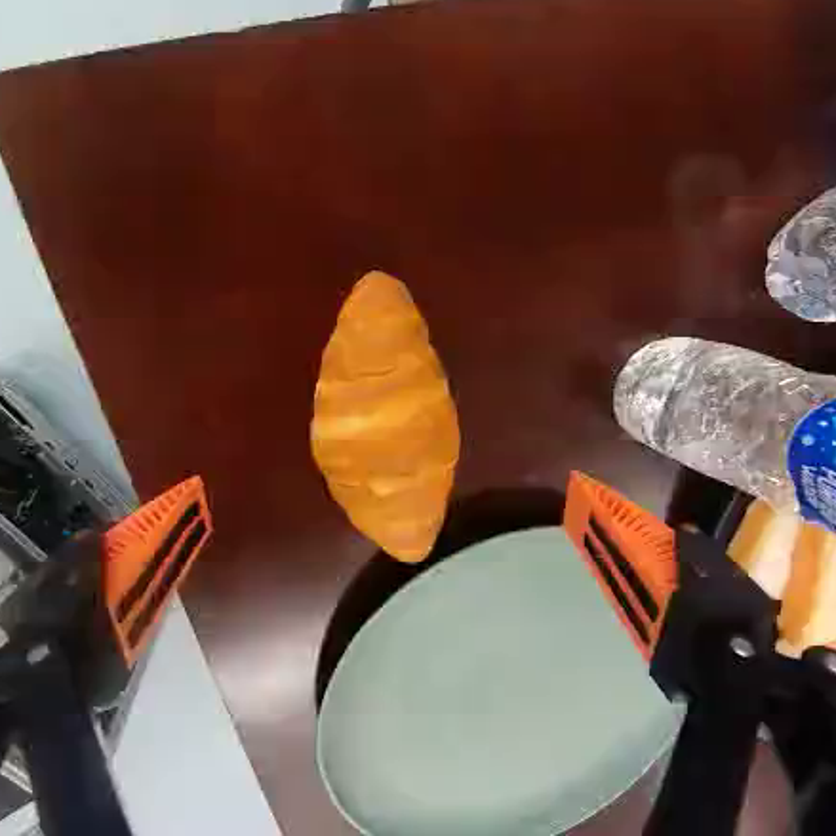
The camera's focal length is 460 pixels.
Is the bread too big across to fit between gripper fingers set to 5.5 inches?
nope

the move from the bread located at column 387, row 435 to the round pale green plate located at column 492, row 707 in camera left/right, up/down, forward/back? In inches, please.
right 2.7 inches; down 7.4 inches; forward 4.2 inches

